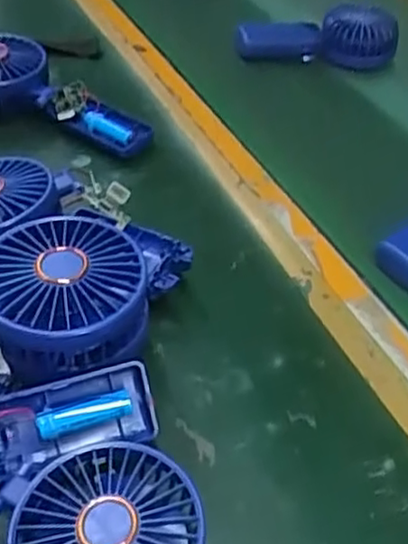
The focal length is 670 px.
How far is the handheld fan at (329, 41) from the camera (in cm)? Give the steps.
Endpoints: (237, 26), (397, 41)
Actual span: about 17.9 cm
Span in pixels = sqrt((397 - 237)^2 + (41 - 26)^2) = 161 px
Depth = focal length * actual span / span in pixels = 670 * 17.9 / 161 = 74.5 cm
